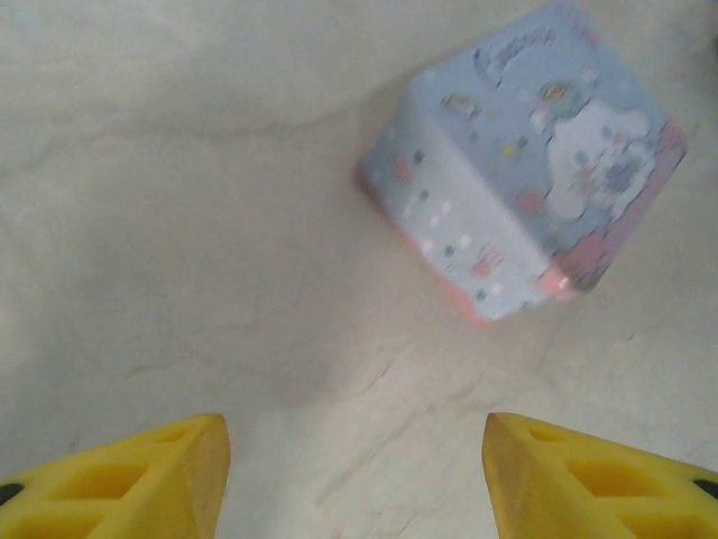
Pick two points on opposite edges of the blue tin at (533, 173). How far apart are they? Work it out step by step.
True size ~ 12.7 cm
Edges: (442, 62), (609, 265)
Apparent size = sqrt((609 - 442)**2 + (265 - 62)**2) = 263 px
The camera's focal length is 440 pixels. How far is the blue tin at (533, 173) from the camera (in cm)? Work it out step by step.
Depth = focal length * true size / apparent size = 440 * 12.7 / 263 = 21.2 cm
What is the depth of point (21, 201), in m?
0.191
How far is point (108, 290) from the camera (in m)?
0.192
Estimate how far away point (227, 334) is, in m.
0.205
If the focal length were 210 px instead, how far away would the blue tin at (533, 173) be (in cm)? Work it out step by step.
Depth = focal length * true size / apparent size = 210 * 12.7 / 263 = 10.1 cm
